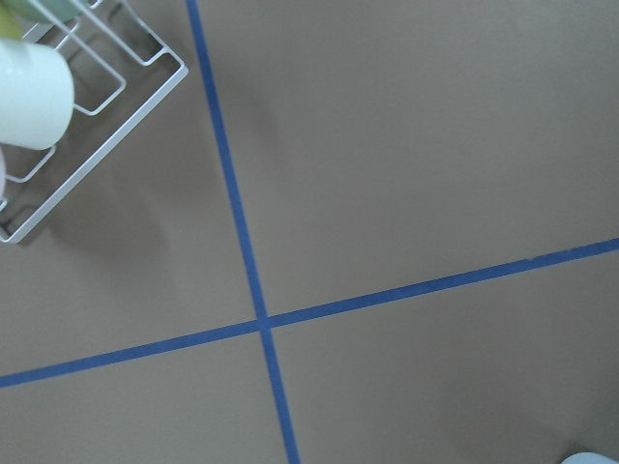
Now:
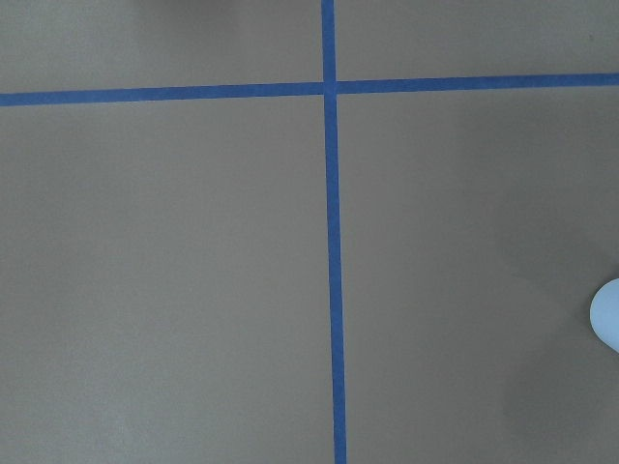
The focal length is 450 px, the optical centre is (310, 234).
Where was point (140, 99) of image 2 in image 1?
[99, 365]
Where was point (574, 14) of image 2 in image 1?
[466, 217]
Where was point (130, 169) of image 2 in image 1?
[99, 430]
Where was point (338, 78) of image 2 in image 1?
[269, 314]
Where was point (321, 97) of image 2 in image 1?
[257, 333]
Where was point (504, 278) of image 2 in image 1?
out of view
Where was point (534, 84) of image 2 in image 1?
[445, 286]
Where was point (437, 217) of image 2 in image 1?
[385, 424]
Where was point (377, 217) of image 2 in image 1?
[330, 435]
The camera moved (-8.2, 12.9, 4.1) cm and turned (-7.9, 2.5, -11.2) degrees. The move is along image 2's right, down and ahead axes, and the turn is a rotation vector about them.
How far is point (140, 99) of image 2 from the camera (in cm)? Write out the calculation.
Match in image 1: (99, 365)
Lens distortion: small
Without the rotation = (99, 365) rotated by (7.9, -2.5, 11.2) degrees = (64, 258)
Parallax in y = 258 - 99 = 159 px
Pixels from centre = 258 - 234 = 24 px
Depth = (focal length · move down - pixels from centre · move ahead) / parallax = (450 · 12.9 - 24 · 4.1) / 159 = (5805 - 98.4) / 159 = 5706.6 / 159 = 35.9 cm
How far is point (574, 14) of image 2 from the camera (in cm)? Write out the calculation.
Match in image 1: (466, 217)
Lens distortion: small
Without the rotation = (466, 217) rotated by (7.9, -2.5, 11.2) degrees = (452, 184)
Parallax in y = 184 - 14 = 170 px
Pixels from centre = 184 - 234 = -50 px
Depth = (focal length · move down - pixels from centre · move ahead) / parallax = (450 · 12.9 - (-50) · 4.1) / 170 = (5805 - (-205)) / 170 = 6010 / 170 = 35.4 cm
